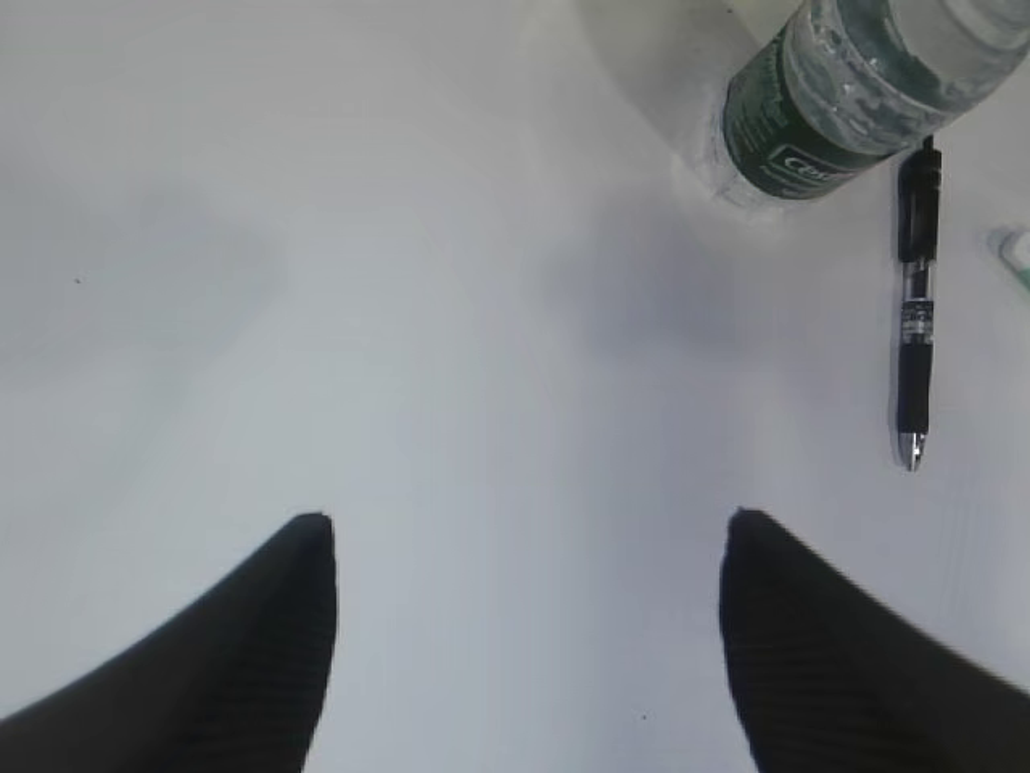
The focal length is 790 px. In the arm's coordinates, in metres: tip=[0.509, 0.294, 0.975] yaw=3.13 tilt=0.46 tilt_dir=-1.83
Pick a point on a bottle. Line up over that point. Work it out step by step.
Bottle: at (860, 79)
Going straight down, the gripper lands at: (461, 478)
Offset right in the picture ≈ 0.111 m
Offset up in the picture ≈ 0.125 m
Picture right, in the arm's axes = (cos(yaw), sin(yaw)) = (cos(3.13), sin(3.13)) = (-1.000, 0.012)
Picture up, in the arm's axes = (-sin(yaw), cos(yaw)) = (-0.012, -1.000)
Move = offset right * picture right + offset up * picture up = 0.111 * (-1.000, 0.012) + 0.125 * (-0.012, -1.000) = (-0.113, -0.124) m
New position = tip + move = (0.509, 0.294) + (-0.113, -0.124) = (0.396, 0.170) m
Length of the move = sqrt((-0.113)^2 + (-0.124)^2) = 0.168 m
Lined up before the move (within 0.02 m)? 0.168 >= 0.02, so no
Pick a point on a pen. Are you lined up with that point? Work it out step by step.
Pen: at (921, 173)
Going straight down, the gripper lands at: (461, 478)
Offset right in the picture ≈ 0.196 m
Offset up in the picture ≈ 0.132 m
Picture right, in the arm's axes = (cos(yaw), sin(yaw)) = (cos(3.13), sin(3.13)) = (-1.000, 0.012)
Picture up, in the arm's axes = (-sin(yaw), cos(yaw)) = (-0.012, -1.000)
Move = offset right * picture right + offset up * picture up = 0.196 * (-1.000, 0.012) + 0.132 * (-0.012, -1.000) = (-0.198, -0.130) m
New position = tip + move = (0.509, 0.294) + (-0.198, -0.130) = (0.311, 0.164) m
Length of the move = sqrt((-0.198)^2 + (-0.130)^2) = 0.237 m
Lined up (within 0.02 m)? 0.237 >= 0.02, so no
